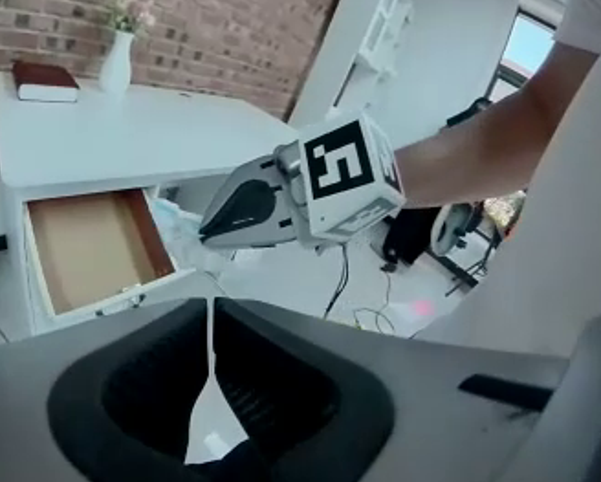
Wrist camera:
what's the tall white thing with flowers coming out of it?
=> a vase
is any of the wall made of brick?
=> Yes, there's a brick wall at the back.
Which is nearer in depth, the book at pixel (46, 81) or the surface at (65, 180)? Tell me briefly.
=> Should be the surface at (65, 180).
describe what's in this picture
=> A gripper's-eye view of a room with a white desk that has an open, empty drawer, a book and a vase on top, and a person's arm next to another handheld gripper with a black-and-white marker cube.
